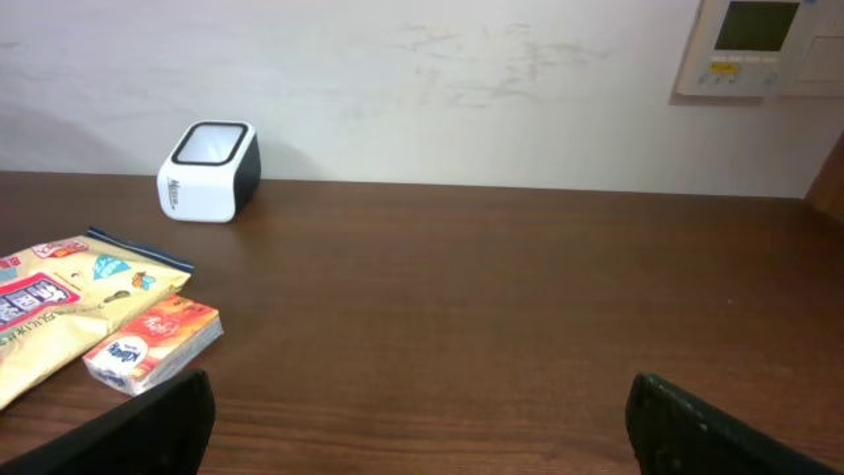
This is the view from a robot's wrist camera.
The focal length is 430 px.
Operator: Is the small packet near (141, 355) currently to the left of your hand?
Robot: yes
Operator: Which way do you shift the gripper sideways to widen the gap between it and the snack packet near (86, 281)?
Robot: right
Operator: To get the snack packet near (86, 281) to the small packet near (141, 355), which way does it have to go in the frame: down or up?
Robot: down
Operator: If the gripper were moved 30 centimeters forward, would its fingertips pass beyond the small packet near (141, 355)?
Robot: yes
